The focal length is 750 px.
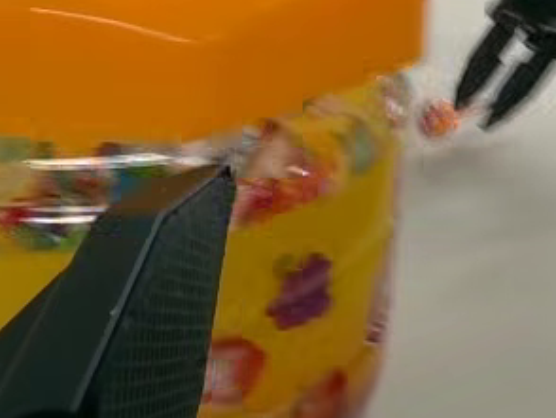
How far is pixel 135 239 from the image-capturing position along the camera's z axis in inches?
2.97

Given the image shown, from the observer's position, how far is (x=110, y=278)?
7.1 cm

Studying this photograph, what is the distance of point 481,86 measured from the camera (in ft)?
1.610

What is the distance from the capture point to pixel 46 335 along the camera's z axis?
67mm

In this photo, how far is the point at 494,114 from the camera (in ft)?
1.569

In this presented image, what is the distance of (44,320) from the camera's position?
0.068 metres

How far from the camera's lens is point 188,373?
85 millimetres

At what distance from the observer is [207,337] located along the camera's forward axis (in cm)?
9.4
